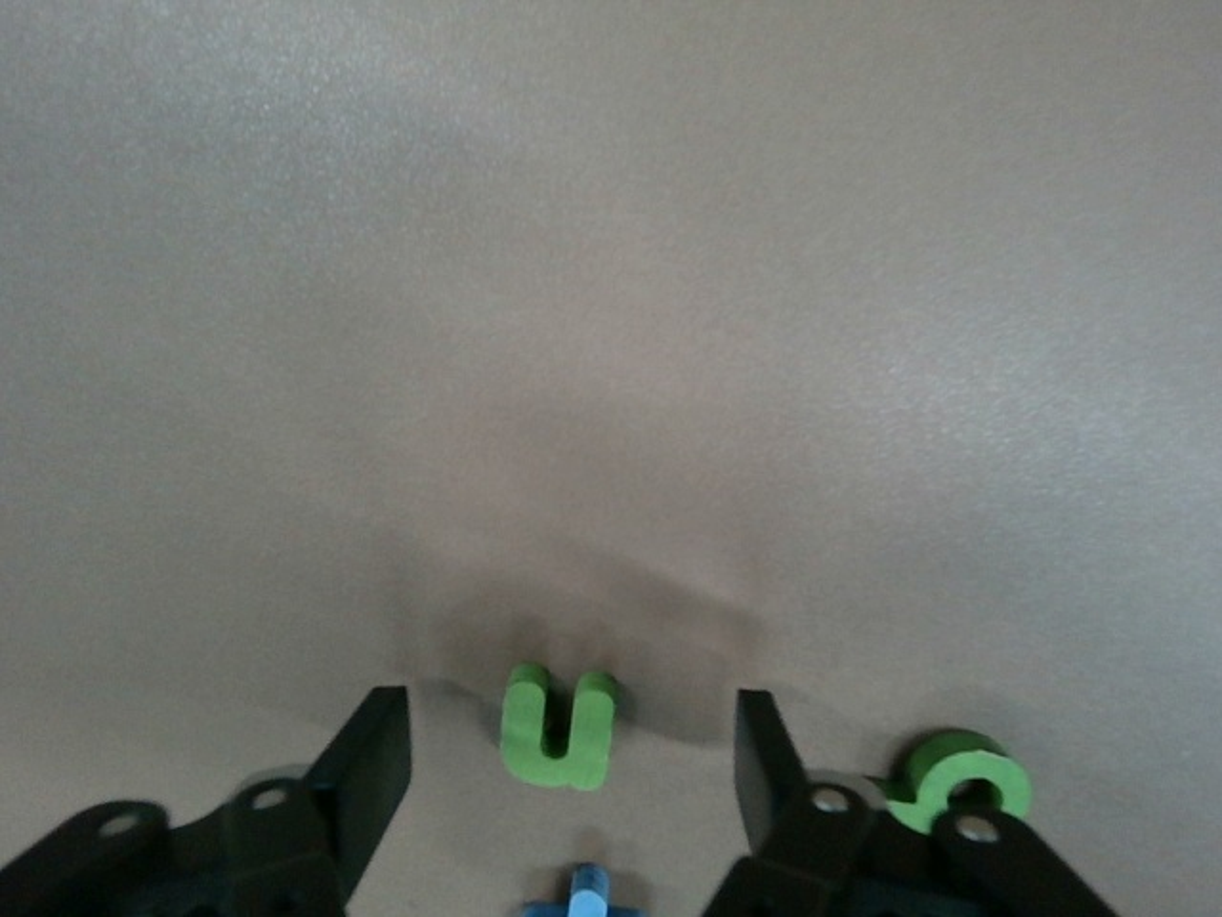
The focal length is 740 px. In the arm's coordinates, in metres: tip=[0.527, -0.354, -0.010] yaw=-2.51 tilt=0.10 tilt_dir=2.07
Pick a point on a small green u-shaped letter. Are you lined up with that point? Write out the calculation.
Small green u-shaped letter: at (556, 768)
Where the gripper would land: (570, 746)
Gap right in the picture ≈ -0.002 m
Gap up in the picture ≈ 0.002 m
Picture right, in the arm's axes = (cos(yaw), sin(yaw)) = (cos(-2.51), sin(-2.51)) = (-0.807, -0.590)
Picture up, in the arm's axes = (-sin(yaw), cos(yaw)) = (0.590, -0.807)
Move = gap right × picture right + gap up × picture up = -0.002 × (-0.807, -0.590) + 0.002 × (0.590, -0.807) = (0.003, 0.000) m
Target = tip + move = (0.527, -0.354) + (0.003, 0.000) = (0.530, -0.354) m
Length of the move = √(0.003² + 0.000²) = 0.003 m
Lined up (within 0.02 m)? 0.003 < 0.02, so yes
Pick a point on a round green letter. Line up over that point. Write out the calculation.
Round green letter: at (953, 782)
Where the gripper would land: (570, 746)
Gap right in the picture ≈ 0.081 m
Gap up in the picture ≈ -0.004 m
Picture right, in the arm's axes = (cos(yaw), sin(yaw)) = (cos(-2.51), sin(-2.51)) = (-0.807, -0.590)
Picture up, in the arm's axes = (-sin(yaw), cos(yaw)) = (0.590, -0.807)
Move = gap right × picture right + gap up × picture up = 0.081 × (-0.807, -0.590) + (-0.004) × (0.590, -0.807) = (-0.068, -0.045) m
Target = tip + move = (0.527, -0.354) + (-0.068, -0.045) = (0.459, -0.399) m
Length of the move = √((-0.068)² + (-0.045)²) = 0.082 m
Lined up to begin with (within 0.02 m)? 0.082 ≥ 0.02, so no
